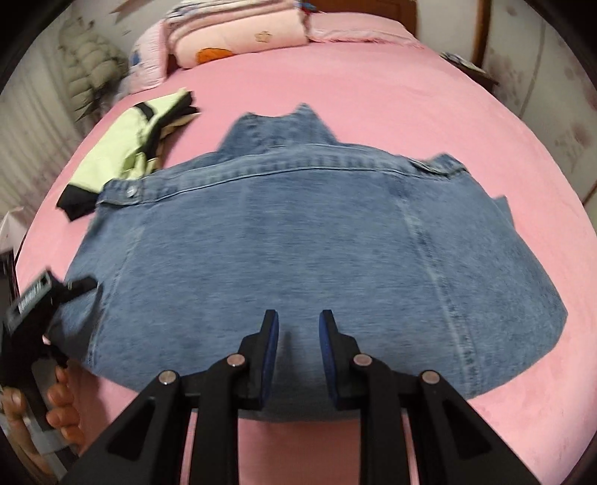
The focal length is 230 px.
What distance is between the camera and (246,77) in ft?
1.71

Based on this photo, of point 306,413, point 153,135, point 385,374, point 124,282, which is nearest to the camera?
point 385,374

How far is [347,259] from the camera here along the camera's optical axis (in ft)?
0.67

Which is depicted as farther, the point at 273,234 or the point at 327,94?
the point at 327,94

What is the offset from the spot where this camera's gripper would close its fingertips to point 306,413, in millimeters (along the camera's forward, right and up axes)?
(10, 5, -79)

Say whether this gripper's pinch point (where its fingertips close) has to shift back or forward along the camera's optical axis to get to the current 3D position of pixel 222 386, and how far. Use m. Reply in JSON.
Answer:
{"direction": "back", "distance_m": 0.064}

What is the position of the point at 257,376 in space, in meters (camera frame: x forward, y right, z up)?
(0.076, -0.015, -0.045)

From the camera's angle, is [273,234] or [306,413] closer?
[306,413]

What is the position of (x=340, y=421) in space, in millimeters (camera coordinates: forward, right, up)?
(137, 31, -124)

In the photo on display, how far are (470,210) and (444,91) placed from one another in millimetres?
508

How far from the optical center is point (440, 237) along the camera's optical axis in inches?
8.15

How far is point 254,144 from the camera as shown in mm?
293

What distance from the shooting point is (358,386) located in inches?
2.80

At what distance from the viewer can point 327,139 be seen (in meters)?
0.28

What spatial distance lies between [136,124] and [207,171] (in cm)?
28.9

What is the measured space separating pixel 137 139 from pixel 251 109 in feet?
0.76

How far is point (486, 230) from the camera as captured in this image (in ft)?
0.65

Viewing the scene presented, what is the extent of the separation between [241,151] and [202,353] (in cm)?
25.9

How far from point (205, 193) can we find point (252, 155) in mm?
80

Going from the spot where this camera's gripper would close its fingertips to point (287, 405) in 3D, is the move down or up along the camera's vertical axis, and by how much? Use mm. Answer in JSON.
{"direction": "down", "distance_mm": 74}

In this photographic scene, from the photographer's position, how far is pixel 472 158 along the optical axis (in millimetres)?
277

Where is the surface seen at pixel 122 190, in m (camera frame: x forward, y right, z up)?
(0.260, -0.266, 0.098)

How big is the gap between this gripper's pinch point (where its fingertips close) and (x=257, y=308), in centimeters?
6.9

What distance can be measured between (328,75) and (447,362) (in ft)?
2.15

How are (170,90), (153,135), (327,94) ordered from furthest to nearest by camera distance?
(170,90), (327,94), (153,135)

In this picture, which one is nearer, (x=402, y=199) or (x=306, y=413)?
(x=306, y=413)

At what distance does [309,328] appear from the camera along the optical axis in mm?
173
